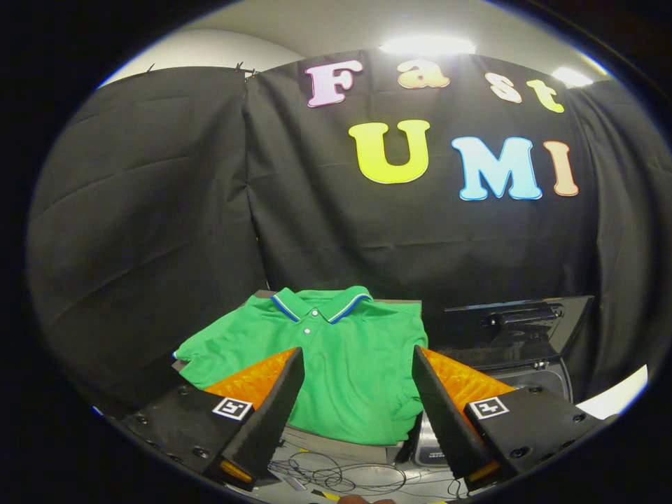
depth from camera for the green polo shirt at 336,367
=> Approximately 24.7cm.
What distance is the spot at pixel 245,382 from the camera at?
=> Approximately 9.1cm.
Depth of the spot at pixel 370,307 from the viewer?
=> Approximately 35.3cm.
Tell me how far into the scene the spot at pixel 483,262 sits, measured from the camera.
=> Approximately 77.6cm.
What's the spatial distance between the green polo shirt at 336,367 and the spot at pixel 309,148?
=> Approximately 88.1cm.
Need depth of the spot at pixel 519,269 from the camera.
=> Approximately 72.2cm.
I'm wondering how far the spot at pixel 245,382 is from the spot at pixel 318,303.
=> Approximately 34.4cm.
